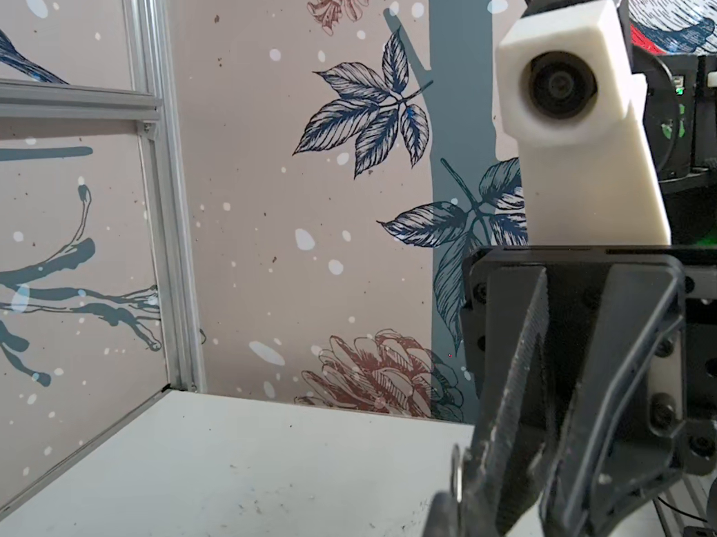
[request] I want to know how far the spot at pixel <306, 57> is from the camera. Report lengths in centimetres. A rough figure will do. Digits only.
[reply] 66
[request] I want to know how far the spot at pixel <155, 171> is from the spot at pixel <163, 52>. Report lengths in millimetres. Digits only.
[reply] 163
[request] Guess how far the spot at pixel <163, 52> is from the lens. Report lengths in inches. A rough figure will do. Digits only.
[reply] 29
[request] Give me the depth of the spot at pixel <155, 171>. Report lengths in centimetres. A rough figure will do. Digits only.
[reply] 78
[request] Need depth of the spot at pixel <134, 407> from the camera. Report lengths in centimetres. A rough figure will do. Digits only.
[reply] 81
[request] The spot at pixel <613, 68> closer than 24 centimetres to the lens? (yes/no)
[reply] yes
